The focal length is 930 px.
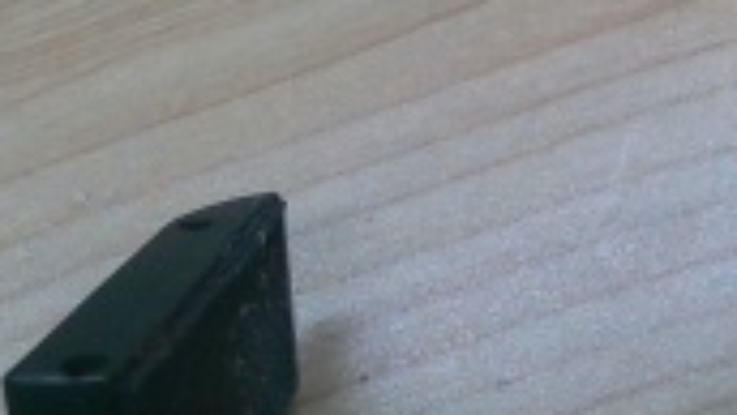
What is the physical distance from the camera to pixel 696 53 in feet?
0.404

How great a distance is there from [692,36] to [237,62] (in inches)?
2.49

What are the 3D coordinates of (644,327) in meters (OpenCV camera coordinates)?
(0.033, 0.014, 0.107)

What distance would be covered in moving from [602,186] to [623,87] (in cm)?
1.6

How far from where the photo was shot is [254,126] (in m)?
0.128

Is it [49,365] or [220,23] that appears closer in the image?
[49,365]

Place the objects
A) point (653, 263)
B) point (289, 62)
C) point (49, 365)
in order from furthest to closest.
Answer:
point (289, 62), point (653, 263), point (49, 365)

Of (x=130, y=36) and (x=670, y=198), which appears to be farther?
(x=130, y=36)

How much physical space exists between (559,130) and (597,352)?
31mm

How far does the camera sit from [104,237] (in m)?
0.124

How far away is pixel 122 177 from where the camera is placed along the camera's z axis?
0.418 feet

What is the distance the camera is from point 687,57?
4.84 inches

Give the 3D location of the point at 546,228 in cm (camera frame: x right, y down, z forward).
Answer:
(2.3, 0.3, 11.5)

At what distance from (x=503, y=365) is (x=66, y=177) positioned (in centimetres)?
6.2

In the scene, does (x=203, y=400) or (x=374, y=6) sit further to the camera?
(x=374, y=6)

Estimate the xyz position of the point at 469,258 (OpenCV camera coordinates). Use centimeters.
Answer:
(1.3, 0.6, 11.5)

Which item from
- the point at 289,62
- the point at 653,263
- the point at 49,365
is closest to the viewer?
the point at 49,365

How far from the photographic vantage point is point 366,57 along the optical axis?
0.429 ft

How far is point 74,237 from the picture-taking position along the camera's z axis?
12.5 cm

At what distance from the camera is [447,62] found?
129mm

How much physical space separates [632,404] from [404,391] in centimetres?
2.6

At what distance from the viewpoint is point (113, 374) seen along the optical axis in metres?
0.065

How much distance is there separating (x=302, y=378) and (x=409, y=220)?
0.023 meters
